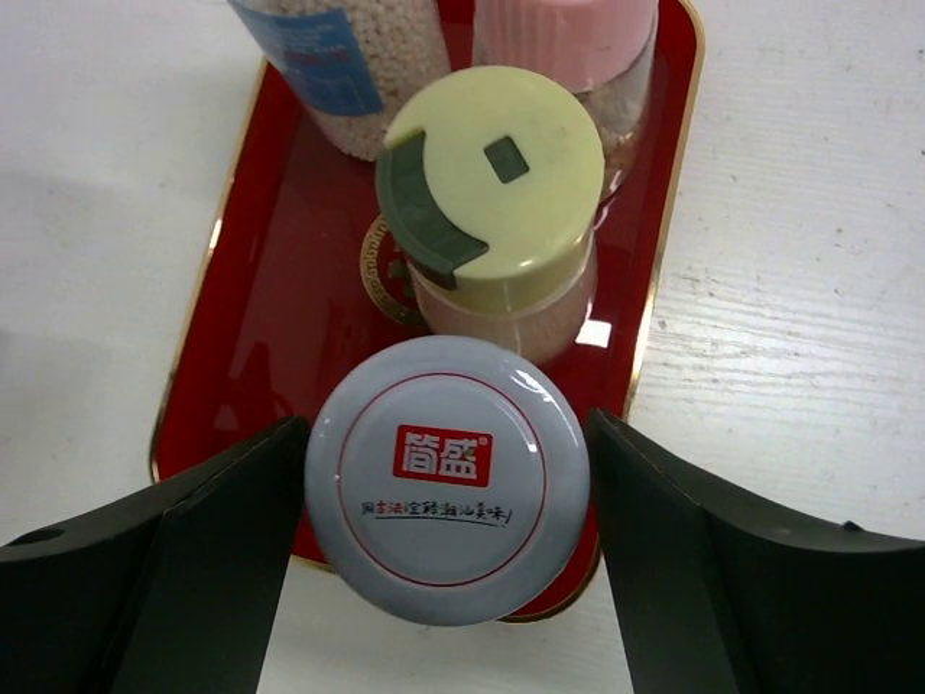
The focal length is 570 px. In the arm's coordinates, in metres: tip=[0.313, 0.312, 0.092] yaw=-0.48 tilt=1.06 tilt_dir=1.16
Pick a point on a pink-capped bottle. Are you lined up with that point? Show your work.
Pink-capped bottle: at (593, 46)
Spot straight below the gripper: (446, 425)
Error right in the picture ≈ 0.040 m
Error up in the picture ≈ 0.084 m
Picture right, in the arm's axes = (cos(yaw), sin(yaw)) = (cos(-0.48), sin(-0.48)) = (0.887, -0.462)
Picture up, in the arm's axes = (-sin(yaw), cos(yaw)) = (0.462, 0.887)
Move = error right · picture right + error up · picture up = 0.040 · (0.887, -0.462) + 0.084 · (0.462, 0.887) = (0.074, 0.056) m
Target = tip + move = (0.313, 0.312) + (0.074, 0.056) = (0.387, 0.368) m
Distance to move = √(0.074² + 0.056²) = 0.093 m
Lined up (within 0.02 m)? 0.093 ≥ 0.02, so no
